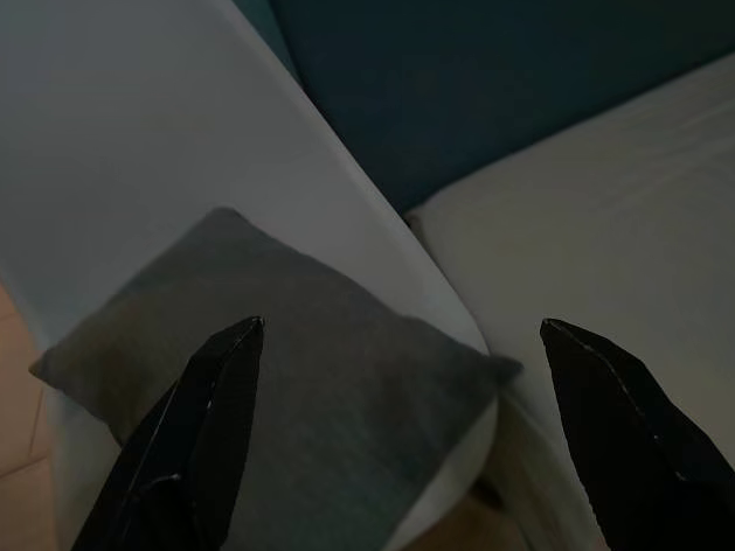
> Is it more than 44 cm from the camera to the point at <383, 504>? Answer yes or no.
No
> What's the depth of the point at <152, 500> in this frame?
I'd estimate 6.5 cm.
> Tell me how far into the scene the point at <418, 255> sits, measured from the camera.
I'd estimate 49.8 cm.
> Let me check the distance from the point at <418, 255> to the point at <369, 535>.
Looks like 27.0 cm.
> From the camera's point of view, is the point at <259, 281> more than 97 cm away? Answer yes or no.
No
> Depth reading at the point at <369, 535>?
I'd say 32.0 cm.
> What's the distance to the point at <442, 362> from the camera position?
I'd say 34.5 cm.
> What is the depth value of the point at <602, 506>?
About 8.6 cm.
